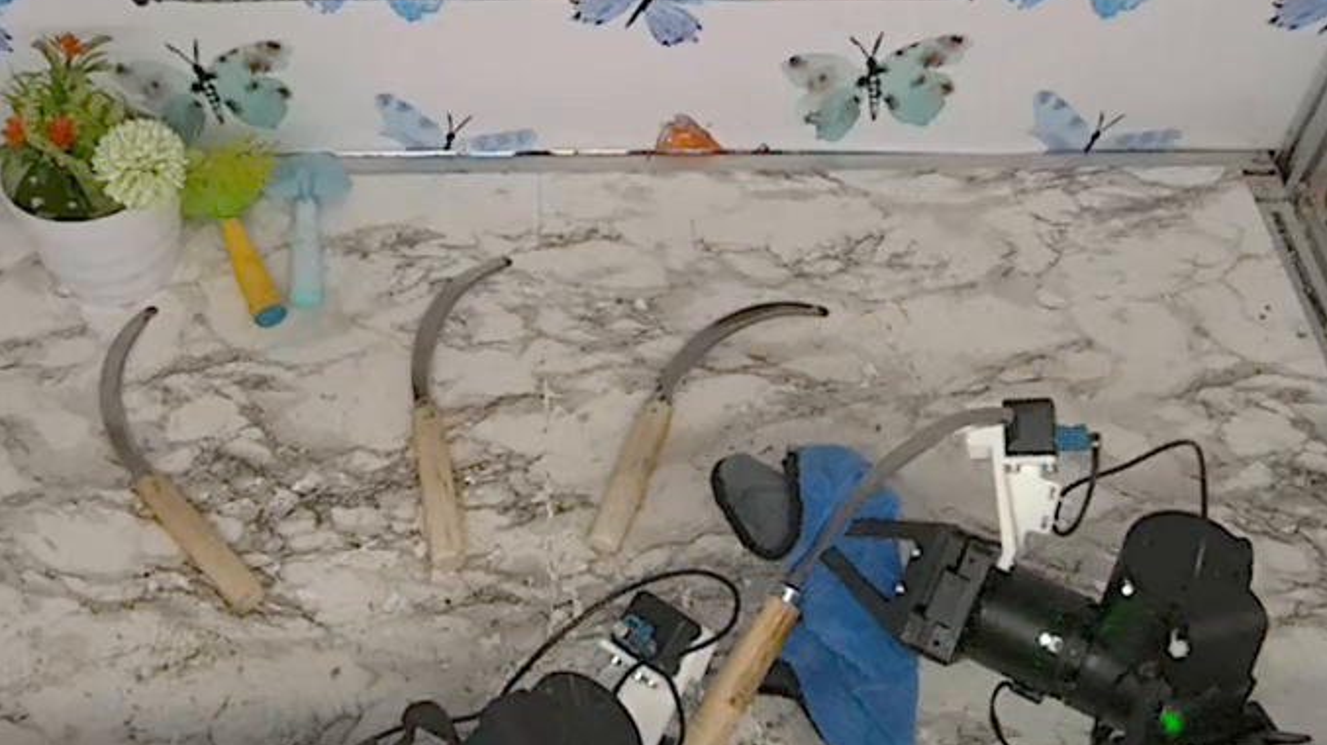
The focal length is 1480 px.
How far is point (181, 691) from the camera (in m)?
0.942
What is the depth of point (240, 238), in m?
1.165
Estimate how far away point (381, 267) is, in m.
1.168
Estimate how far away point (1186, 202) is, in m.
1.206
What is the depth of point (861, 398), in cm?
108.3
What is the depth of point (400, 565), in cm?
99.7
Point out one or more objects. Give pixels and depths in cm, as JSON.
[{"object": "green yellow toy brush", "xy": [226, 187], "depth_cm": 120.1}]
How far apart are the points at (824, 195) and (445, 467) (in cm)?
41.2
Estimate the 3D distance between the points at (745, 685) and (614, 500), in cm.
23.8
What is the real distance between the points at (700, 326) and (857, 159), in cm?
24.6
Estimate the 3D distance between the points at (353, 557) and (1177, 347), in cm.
63.4
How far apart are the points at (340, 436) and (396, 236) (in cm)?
19.4
